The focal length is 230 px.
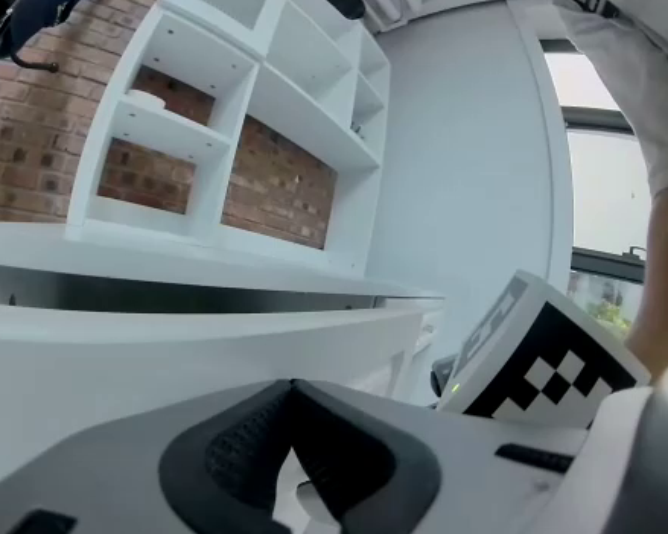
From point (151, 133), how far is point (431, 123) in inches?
56.87

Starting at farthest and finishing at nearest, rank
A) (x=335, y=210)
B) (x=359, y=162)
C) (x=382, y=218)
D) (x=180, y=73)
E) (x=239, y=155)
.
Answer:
(x=382, y=218) > (x=335, y=210) > (x=359, y=162) > (x=239, y=155) > (x=180, y=73)

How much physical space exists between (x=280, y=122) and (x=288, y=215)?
0.40 meters

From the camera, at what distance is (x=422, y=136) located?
4.234 feet

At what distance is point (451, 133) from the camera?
3.925 ft

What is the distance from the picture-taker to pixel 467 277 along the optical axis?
1.11 metres

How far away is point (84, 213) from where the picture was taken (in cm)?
24.8

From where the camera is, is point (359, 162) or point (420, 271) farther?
point (420, 271)

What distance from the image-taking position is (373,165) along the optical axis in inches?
40.84

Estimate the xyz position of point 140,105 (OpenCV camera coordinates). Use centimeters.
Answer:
(-35.1, -31.8, 28.8)

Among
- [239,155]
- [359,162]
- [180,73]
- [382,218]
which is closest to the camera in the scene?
[180,73]

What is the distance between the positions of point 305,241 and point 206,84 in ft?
2.59

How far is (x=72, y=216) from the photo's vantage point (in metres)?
0.23

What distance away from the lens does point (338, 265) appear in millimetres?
1137

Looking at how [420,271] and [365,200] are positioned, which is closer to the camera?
[365,200]

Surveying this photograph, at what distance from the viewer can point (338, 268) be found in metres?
1.13

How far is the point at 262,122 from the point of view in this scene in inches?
32.71

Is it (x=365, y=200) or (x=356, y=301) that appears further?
(x=365, y=200)

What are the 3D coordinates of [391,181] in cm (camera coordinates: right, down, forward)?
(36.3, -51.5, 138.2)

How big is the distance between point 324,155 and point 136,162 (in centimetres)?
77.5

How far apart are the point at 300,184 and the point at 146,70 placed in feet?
2.55

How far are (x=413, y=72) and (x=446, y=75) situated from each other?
0.24 m

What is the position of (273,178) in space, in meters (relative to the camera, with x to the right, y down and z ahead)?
(-0.251, -0.381, 0.926)
